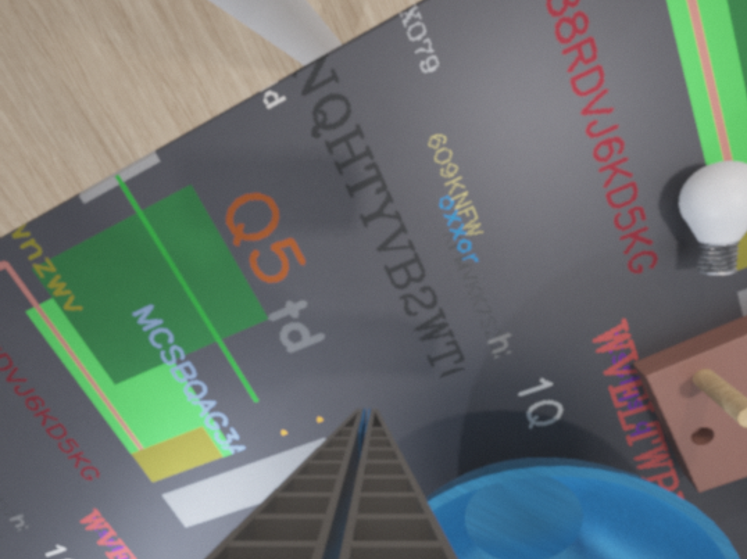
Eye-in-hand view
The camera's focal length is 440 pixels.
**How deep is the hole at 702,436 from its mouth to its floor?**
1cm

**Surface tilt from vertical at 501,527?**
90 degrees

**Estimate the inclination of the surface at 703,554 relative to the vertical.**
33 degrees

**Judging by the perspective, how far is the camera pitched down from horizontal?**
72 degrees

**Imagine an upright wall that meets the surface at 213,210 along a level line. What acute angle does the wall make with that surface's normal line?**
0 degrees

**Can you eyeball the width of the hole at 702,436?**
1cm

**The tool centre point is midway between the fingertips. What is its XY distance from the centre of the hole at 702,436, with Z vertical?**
16cm

